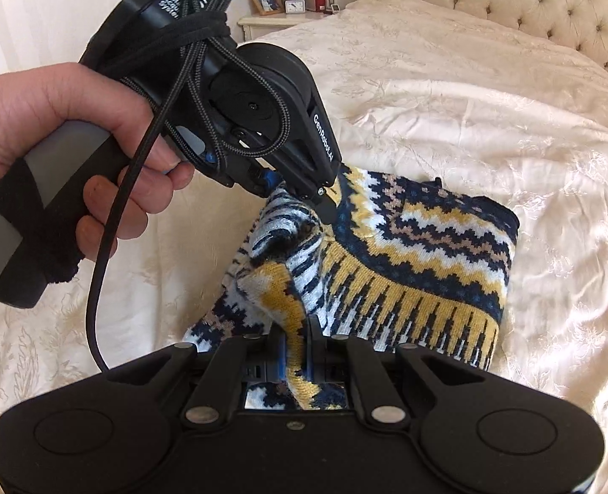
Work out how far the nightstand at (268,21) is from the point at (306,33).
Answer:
Around 81 cm.
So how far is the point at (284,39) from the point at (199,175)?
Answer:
About 61 cm, straight-line.
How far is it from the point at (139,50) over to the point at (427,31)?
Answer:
Roughly 109 cm in a straight line.
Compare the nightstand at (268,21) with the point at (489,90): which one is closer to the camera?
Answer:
I'd say the point at (489,90).
